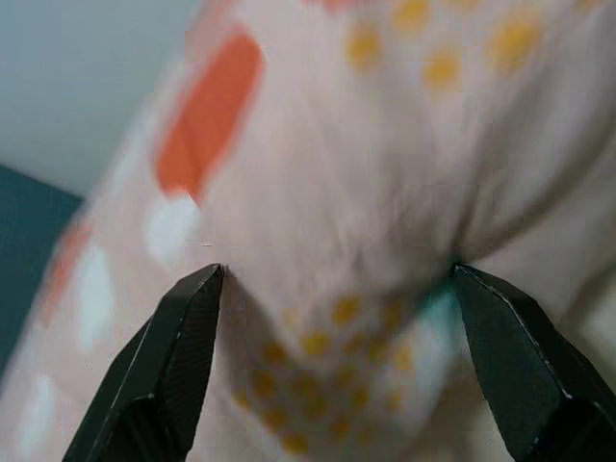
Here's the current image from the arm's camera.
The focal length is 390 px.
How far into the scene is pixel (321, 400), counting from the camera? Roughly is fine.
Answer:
Around 4 inches
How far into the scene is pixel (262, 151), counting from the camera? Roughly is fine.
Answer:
Around 4 inches
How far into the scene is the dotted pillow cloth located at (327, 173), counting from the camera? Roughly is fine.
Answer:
Around 4 inches
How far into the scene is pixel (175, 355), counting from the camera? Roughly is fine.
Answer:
Around 3 inches
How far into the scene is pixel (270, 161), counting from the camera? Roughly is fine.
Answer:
Around 4 inches
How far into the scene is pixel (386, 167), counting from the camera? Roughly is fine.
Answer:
Around 3 inches
